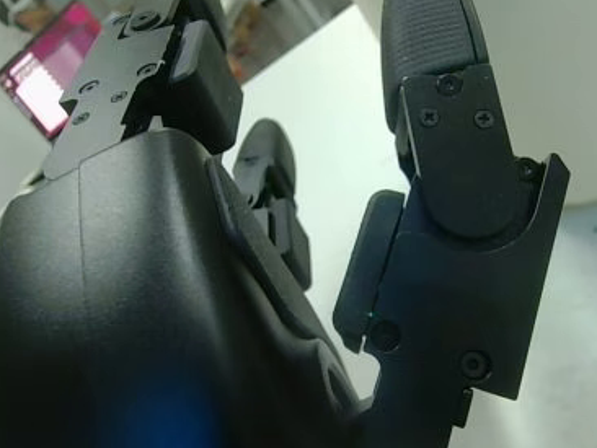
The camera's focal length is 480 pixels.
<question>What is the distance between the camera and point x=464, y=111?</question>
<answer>7.7 cm</answer>
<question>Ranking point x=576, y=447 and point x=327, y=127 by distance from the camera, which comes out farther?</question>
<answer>point x=327, y=127</answer>
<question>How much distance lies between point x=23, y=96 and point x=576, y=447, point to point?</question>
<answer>164.5 cm</answer>
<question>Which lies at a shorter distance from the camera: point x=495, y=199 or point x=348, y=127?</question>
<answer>point x=495, y=199</answer>
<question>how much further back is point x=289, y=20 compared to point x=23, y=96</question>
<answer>125.0 cm</answer>
